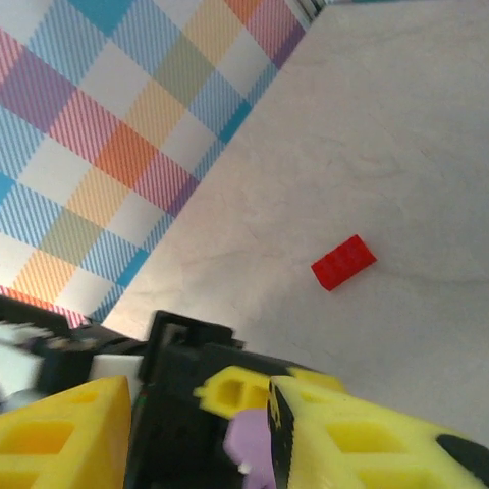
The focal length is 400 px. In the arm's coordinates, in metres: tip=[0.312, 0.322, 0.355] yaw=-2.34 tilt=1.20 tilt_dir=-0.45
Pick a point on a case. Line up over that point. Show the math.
Case: pixel (248, 448)
Going straight down, the gripper lands: below the picture
Offset right in the picture ≈ -0.008 m
Offset up in the picture ≈ -0.006 m (as if seen from straight overhead; perspective puts the point's pixel above the landing spot)
Picture right, in the arm's axes = (cos(yaw), sin(yaw)) = (cos(-2.34), sin(-2.34)) = (-0.696, -0.718)
Picture up, in the arm's axes = (-sin(yaw), cos(yaw)) = (0.718, -0.696)
Move = offset right × picture right + offset up × picture up = -0.008 × (-0.696, -0.718) + (-0.006) × (0.718, -0.696) = (0.001, 0.010) m
Target = tip + move = (0.312, 0.322) + (0.001, 0.010) = (0.313, 0.332) m
Length of the move = √(0.001² + 0.010²) = 0.010 m
Lined up before the move (within 0.02 m)? 0.010 < 0.02, so yes
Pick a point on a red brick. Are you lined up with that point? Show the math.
Red brick: pixel (343, 262)
Going straight down, the gripper lands: below the picture
Offset right in the picture ≈ -0.047 m
Offset up in the picture ≈ 0.216 m
Picture right, in the arm's axes = (cos(yaw), sin(yaw)) = (cos(-2.34), sin(-2.34)) = (-0.696, -0.718)
Picture up, in the arm's axes = (-sin(yaw), cos(yaw)) = (0.718, -0.696)
Move = offset right × picture right + offset up × picture up = -0.047 × (-0.696, -0.718) + 0.216 × (0.718, -0.696) = (0.188, -0.117) m
Target = tip + move = (0.312, 0.322) + (0.188, -0.117) = (0.500, 0.205) m
Length of the move = √(0.188² + (-0.117)²) = 0.221 m
Lined up (within 0.02 m)? 0.221 ≥ 0.02, so no
